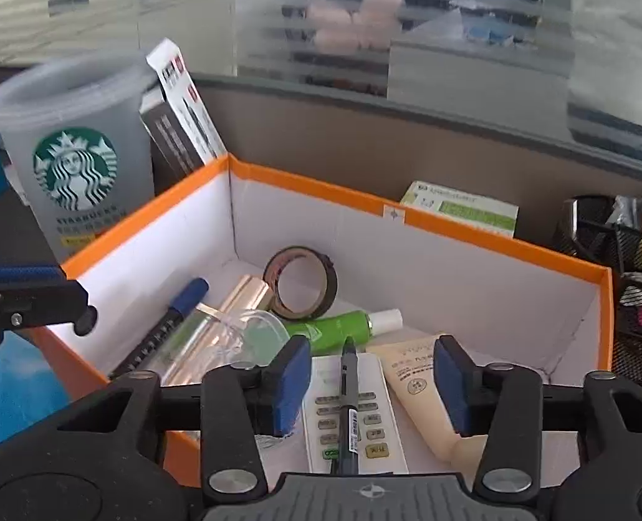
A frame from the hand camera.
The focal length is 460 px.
For this image, determine the depth of pixel column 581, row 131. Answer in mm.
Answer:
about 314 mm
Which lies at a shorter distance from the camera: pixel column 129, row 289 or pixel column 50, row 308?
Answer:
pixel column 50, row 308
Give me the depth of pixel column 605, row 126. Answer in mm.
Answer:
about 302 mm
Range to pixel column 192, row 139 (mm)?
Answer:
about 377 mm
From the camera, how far is pixel column 354, row 311 (mm)?
Answer:
about 343 mm
What distance separates pixel column 121, row 321 from the camera (mm)?
Answer:
about 314 mm
Distance of pixel column 192, row 139 relative to pixel column 354, row 311 (mm)?
Answer:
about 196 mm
